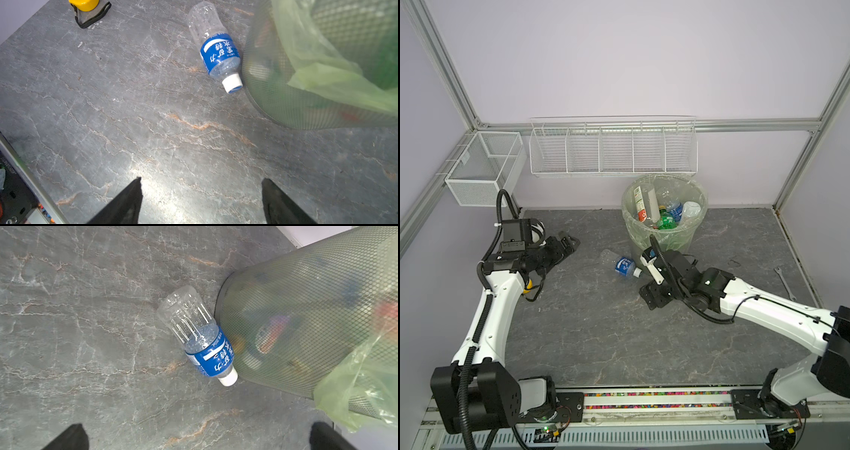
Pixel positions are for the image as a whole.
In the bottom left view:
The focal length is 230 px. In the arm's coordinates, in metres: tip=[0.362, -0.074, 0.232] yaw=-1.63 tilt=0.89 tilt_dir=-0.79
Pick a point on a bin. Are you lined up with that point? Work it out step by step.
Bin: pixel (320, 320)
Where the gripper would land if lowered vertically: (73, 379)
Offset right in the picture ≈ 0.209 m
Offset up in the picture ≈ 0.062 m
Picture right, in the arm's axes = (cos(yaw), sin(yaw)) = (cos(-1.63), sin(-1.63)) = (-0.059, -0.998)
Picture up, in the arm's axes = (-sin(yaw), cos(yaw)) = (0.998, -0.059)
Move = offset right × picture right + offset up × picture up = 0.209 × (-0.059, -0.998) + 0.062 × (0.998, -0.059) = (0.050, -0.212) m
Target = tip + move = (0.362, -0.074) + (0.050, -0.212) = (0.412, -0.286) m
Length of the move = √(0.050² + (-0.212)²) = 0.218 m
Lined up (within 0.02 m)? 0.218 ≥ 0.02, so no
